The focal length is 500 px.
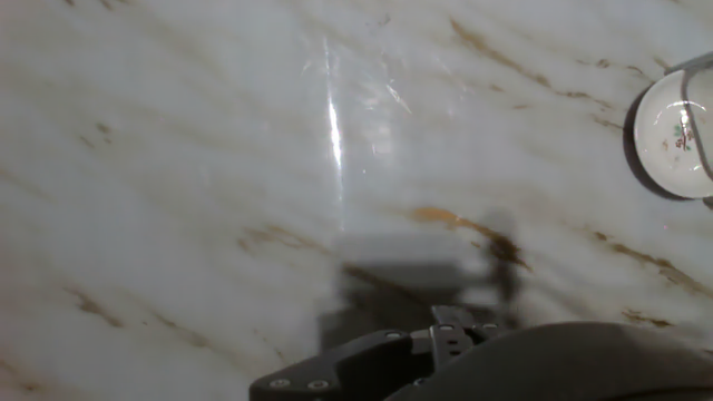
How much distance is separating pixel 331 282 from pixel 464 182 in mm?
137

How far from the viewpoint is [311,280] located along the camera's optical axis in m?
0.41

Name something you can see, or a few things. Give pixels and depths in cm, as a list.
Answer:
- plate (672, 136): 41.3 cm

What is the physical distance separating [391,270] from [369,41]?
187 mm

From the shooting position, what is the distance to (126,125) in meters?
0.41

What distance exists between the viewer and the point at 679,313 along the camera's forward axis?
1.390ft

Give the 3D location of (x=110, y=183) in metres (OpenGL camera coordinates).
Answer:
(-0.203, 0.016, -0.407)

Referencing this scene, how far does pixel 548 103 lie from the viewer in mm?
415

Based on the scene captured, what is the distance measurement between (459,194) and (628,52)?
181 millimetres

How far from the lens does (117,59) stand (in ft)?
1.32

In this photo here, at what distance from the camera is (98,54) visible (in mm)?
403

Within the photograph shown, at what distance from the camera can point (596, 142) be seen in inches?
16.44

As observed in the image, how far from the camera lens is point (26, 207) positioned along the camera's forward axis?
40.5 cm

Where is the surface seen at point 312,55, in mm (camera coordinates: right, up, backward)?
(-41, 119, -409)

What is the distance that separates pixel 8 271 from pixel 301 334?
0.24 m
